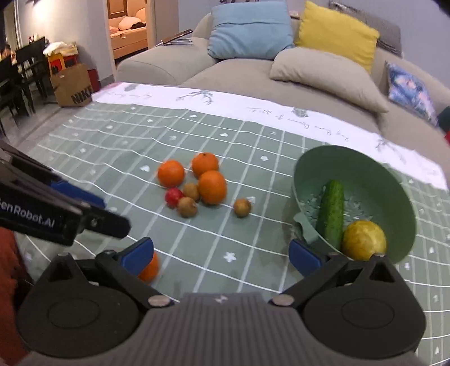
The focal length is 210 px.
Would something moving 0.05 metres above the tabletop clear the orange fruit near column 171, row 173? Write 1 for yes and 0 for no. 1
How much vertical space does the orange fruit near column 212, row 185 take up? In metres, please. 0.042 metres.
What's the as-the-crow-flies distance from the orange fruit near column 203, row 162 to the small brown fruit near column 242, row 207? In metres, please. 0.096 metres.
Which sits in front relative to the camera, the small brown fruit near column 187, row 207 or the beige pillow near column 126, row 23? The small brown fruit.
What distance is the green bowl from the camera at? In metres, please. 0.270 metres.
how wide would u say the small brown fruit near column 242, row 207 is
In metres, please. 0.024 metres.
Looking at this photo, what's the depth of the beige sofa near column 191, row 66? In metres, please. 0.773 metres.
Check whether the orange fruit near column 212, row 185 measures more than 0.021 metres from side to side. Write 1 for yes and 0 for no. 1
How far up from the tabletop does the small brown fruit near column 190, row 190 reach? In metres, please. 0.025 metres.
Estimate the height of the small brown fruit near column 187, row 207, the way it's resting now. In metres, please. 0.023 metres.
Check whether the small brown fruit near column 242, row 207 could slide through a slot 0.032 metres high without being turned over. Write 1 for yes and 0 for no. 1
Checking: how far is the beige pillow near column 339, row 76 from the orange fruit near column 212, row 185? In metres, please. 0.655 metres.
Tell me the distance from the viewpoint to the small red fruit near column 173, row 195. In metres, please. 0.292 metres.
